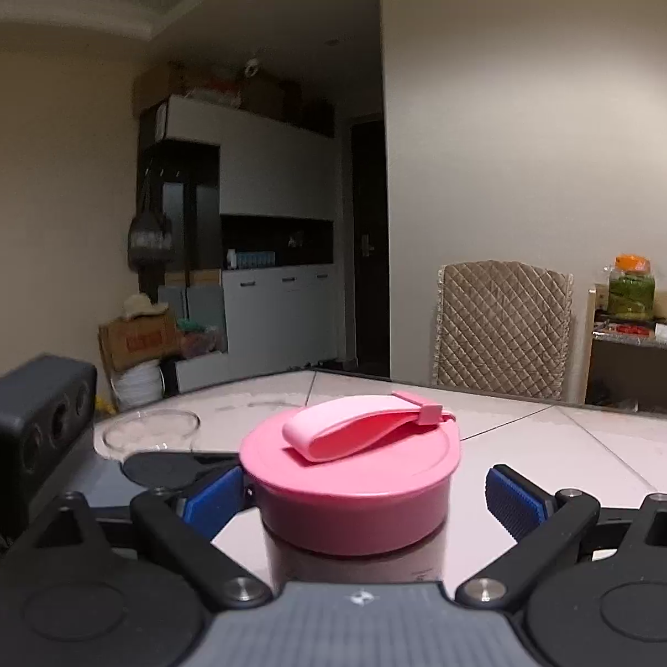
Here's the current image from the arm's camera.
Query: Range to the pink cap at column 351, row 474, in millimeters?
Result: The camera is 134 mm from the pink cap at column 351, row 474.
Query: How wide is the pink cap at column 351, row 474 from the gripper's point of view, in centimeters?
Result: I'd say 7.5 cm.
